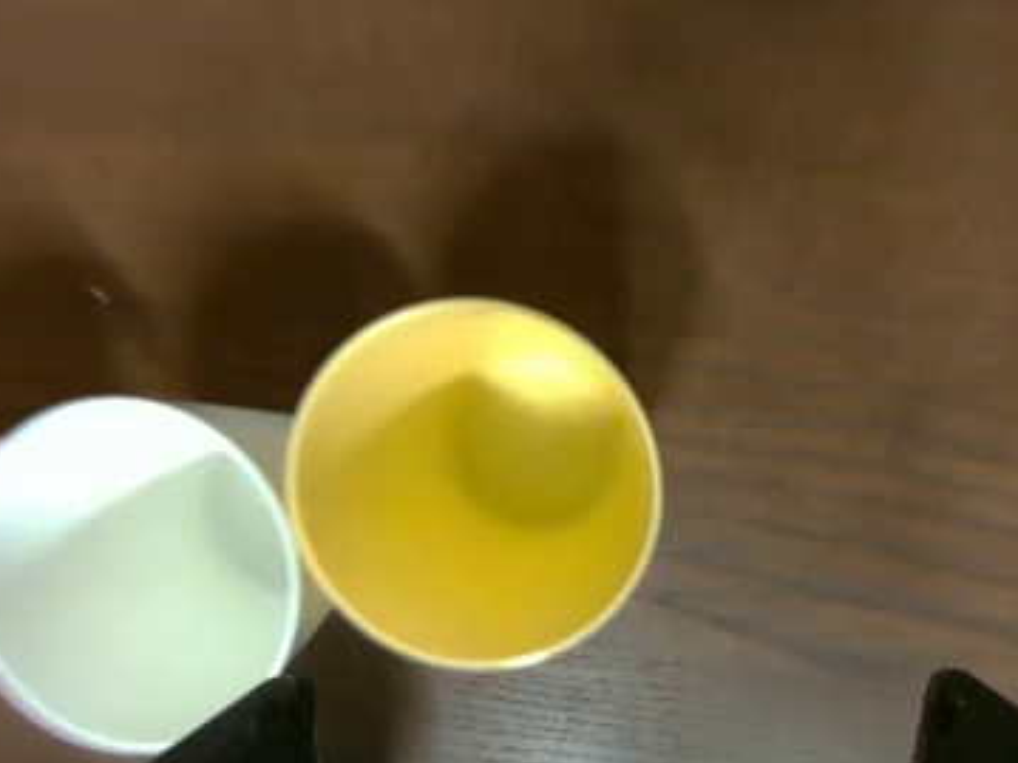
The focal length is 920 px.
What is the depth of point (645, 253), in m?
0.266
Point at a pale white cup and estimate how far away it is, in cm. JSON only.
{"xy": [126, 560], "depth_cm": 23.7}
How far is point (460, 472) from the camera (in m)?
0.268
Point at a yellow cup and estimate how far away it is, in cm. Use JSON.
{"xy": [472, 452], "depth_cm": 27.0}
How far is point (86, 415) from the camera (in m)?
0.198
